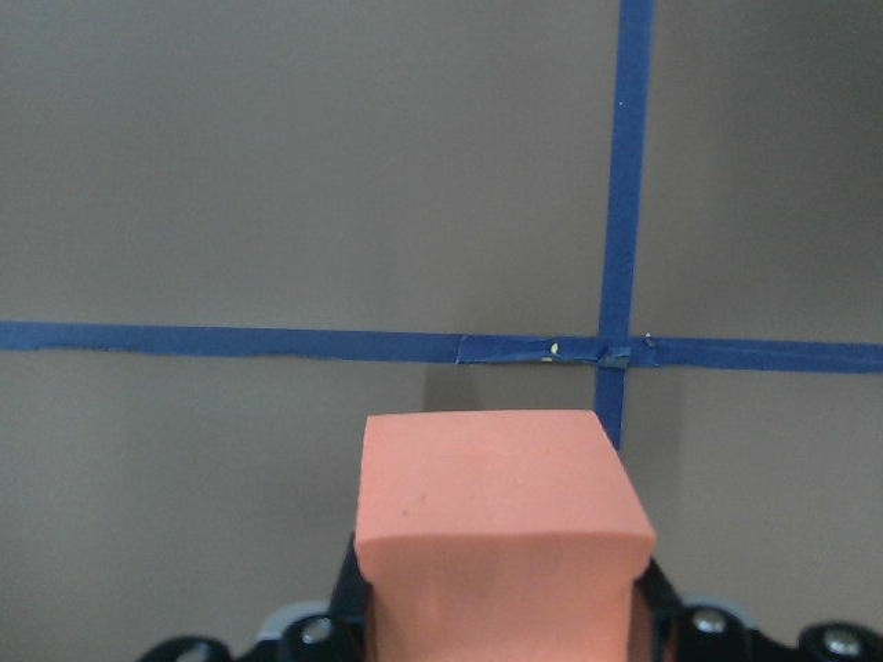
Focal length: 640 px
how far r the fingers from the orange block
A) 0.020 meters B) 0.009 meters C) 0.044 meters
A)
